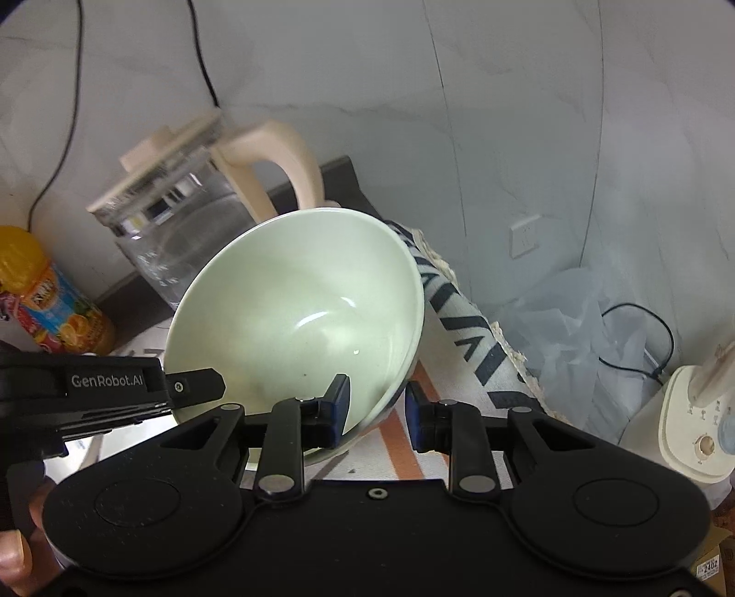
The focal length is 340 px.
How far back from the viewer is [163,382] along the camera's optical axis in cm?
10.4

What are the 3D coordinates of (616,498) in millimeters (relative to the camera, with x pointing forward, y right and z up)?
(44, 44, -36)

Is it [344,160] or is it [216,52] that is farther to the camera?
[344,160]

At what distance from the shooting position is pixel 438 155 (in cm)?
47.4

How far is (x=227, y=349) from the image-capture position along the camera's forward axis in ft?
0.618

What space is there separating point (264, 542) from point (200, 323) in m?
0.163

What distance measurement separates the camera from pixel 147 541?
0.034 metres

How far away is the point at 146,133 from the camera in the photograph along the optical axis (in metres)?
0.299

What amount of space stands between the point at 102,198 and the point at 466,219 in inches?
21.23

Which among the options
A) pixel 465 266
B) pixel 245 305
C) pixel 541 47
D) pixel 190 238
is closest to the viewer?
pixel 245 305

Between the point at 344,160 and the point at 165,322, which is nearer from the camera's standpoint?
the point at 165,322

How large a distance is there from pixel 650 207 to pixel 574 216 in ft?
0.652

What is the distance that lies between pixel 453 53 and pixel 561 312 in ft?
1.897

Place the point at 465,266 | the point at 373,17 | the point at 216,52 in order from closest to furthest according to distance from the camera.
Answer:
the point at 216,52 → the point at 373,17 → the point at 465,266

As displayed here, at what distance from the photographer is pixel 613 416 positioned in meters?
0.569

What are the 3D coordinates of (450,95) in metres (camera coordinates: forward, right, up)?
(0.410, 0.103, 0.292)

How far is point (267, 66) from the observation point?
30.8 cm

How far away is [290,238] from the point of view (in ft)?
0.632

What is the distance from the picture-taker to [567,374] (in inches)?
25.62

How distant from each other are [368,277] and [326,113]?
298mm

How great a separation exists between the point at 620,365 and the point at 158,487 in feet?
2.761

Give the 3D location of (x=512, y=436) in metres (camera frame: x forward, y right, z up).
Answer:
(0.079, 0.035, -0.034)
